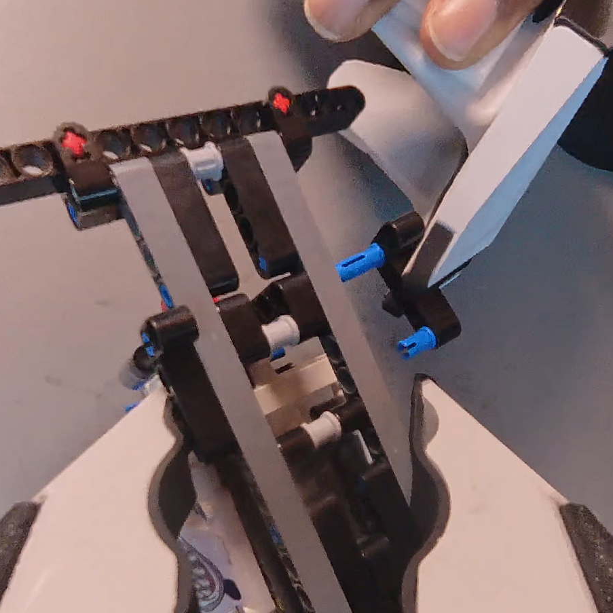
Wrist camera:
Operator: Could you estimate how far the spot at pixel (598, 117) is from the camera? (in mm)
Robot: ~282 mm.
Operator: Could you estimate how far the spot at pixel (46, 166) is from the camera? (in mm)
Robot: ~115 mm.
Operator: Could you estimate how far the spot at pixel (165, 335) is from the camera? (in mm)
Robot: ~108 mm.
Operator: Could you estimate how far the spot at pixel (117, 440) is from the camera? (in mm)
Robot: ~106 mm.
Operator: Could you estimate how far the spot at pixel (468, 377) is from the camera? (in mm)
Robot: ~234 mm.
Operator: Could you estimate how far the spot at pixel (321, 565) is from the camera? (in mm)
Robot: ~108 mm.
